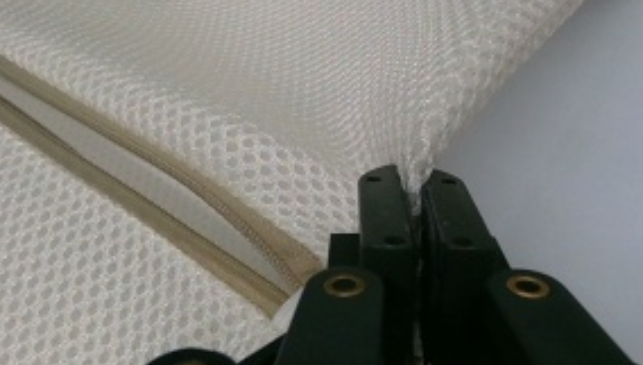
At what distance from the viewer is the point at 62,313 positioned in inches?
5.16

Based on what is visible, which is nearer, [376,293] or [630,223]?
[376,293]

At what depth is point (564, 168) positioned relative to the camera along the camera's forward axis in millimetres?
166

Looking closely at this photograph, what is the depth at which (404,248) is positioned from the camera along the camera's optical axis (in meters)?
0.078

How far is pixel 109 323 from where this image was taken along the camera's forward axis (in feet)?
0.410

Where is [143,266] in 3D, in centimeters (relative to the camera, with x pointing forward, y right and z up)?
(13.4, -4.7, -2.2)

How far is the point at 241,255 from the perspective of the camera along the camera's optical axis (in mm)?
127

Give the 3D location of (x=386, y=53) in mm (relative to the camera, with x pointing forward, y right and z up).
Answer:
(176, 24, 46)

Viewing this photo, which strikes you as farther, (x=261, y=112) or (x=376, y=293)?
(x=261, y=112)

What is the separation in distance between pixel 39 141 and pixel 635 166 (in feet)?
0.676

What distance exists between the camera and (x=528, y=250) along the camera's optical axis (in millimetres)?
153

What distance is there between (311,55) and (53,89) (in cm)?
9.3

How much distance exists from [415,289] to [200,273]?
0.208 ft

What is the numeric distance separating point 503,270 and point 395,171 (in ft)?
0.145

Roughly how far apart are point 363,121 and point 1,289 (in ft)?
0.375

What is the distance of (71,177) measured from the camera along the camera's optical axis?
16.5cm

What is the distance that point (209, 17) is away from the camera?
21.7 centimetres

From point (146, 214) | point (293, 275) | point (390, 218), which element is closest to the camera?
point (390, 218)

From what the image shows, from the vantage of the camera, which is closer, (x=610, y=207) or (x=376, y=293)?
(x=376, y=293)

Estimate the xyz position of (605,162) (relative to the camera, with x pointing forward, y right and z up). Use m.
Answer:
(0.165, 0.100, 0.007)

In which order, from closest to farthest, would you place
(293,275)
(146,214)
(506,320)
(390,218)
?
(506,320)
(390,218)
(293,275)
(146,214)

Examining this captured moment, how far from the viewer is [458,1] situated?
6.50 inches

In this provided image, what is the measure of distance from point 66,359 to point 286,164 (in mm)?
70
